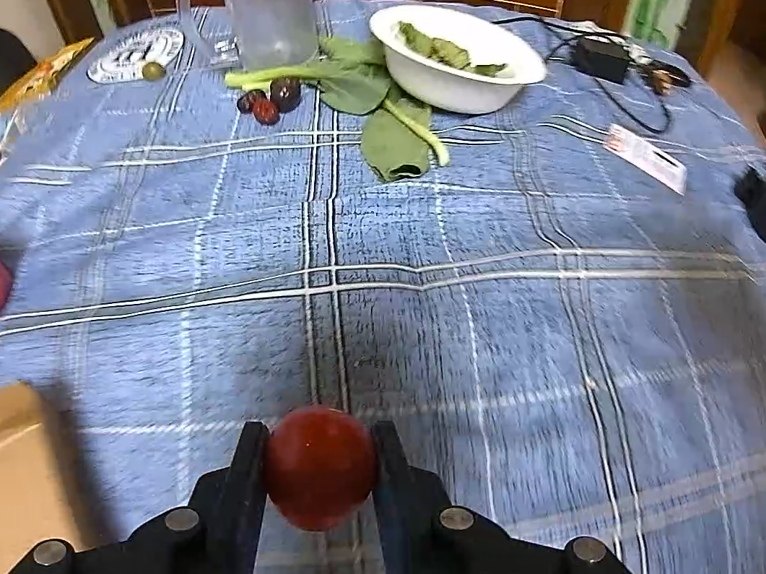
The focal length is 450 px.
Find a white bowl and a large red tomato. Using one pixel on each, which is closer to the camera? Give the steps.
White bowl: at (466, 92), depth ≈ 29.4 cm
Large red tomato: at (321, 454), depth ≈ 10.0 cm
Compare the depths: 10.0 < 29.4
Closer to the camera: large red tomato
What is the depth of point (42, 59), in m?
1.02
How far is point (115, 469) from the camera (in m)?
0.21
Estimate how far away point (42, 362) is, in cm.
24.7
